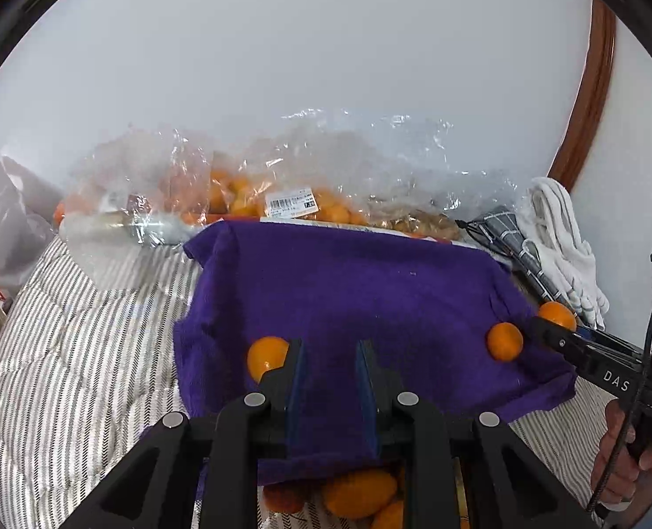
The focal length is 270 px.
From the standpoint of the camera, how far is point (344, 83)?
0.306 m

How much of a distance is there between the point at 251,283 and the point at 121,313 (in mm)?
118

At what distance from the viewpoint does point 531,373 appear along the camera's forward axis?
202mm

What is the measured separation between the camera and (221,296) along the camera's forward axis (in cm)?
17.8

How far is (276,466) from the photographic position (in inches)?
3.70

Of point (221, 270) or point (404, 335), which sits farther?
point (404, 335)

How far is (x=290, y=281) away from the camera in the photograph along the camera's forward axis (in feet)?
0.779

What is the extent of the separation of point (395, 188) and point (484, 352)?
0.232 meters

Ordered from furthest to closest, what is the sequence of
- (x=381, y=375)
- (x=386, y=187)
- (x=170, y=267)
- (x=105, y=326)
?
(x=386, y=187) → (x=170, y=267) → (x=105, y=326) → (x=381, y=375)

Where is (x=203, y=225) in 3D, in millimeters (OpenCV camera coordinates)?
(-116, -38, 238)

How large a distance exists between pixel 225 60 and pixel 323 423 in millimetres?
396

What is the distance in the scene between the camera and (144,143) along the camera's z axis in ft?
0.753

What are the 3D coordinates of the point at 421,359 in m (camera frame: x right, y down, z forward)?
(0.078, 0.077, 0.200)

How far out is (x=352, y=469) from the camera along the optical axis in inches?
4.14

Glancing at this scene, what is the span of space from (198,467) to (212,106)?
0.372 metres

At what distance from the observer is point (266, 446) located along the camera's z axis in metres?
0.062

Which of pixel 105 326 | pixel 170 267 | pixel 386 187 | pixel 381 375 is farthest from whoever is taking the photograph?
pixel 386 187

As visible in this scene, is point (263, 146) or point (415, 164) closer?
point (263, 146)

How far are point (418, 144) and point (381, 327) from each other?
0.257 m

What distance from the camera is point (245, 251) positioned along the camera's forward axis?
0.233 m

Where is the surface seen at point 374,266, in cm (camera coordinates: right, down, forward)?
(5.1, 0.2, 28.1)

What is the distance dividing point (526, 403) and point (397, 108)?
38.8 centimetres

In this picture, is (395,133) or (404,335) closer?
(404,335)
